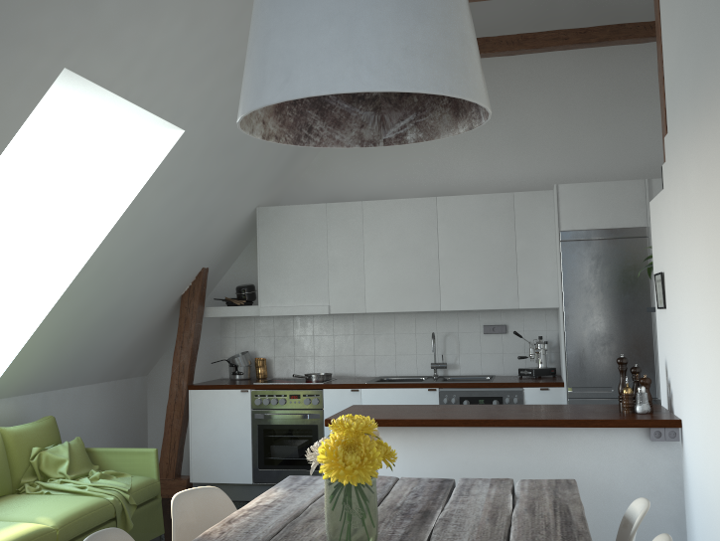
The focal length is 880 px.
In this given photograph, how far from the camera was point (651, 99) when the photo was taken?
23.6 feet

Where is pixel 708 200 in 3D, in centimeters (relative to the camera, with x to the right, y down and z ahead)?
(126, -26, 326)

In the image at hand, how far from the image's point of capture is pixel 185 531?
10.3ft

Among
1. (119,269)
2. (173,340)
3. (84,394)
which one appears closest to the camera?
(119,269)

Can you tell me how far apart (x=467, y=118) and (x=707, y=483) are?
76.5 inches

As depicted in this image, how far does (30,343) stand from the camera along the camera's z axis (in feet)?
18.1

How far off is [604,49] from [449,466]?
4319 millimetres

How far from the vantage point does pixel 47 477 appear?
17.7 feet

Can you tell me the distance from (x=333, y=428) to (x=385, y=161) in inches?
211

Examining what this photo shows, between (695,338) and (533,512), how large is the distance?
1.24 meters

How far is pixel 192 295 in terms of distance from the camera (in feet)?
23.7

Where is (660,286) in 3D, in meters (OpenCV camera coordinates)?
(1.50, 0.08, 4.50)

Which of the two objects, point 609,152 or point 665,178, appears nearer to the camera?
point 665,178

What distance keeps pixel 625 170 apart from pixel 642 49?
39.4 inches

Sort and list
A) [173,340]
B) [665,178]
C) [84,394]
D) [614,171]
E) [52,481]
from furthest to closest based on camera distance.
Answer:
[173,340]
[614,171]
[84,394]
[52,481]
[665,178]

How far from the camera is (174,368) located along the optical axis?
7.22 m

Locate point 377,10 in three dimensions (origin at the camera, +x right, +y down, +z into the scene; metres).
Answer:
(0.04, -0.63, 2.13)

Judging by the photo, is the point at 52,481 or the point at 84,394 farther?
the point at 84,394

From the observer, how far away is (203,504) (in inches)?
129

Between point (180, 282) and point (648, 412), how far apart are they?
3.93 meters

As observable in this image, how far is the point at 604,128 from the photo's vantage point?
23.8 ft

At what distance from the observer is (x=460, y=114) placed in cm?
260

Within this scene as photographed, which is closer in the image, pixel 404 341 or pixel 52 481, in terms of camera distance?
pixel 52 481
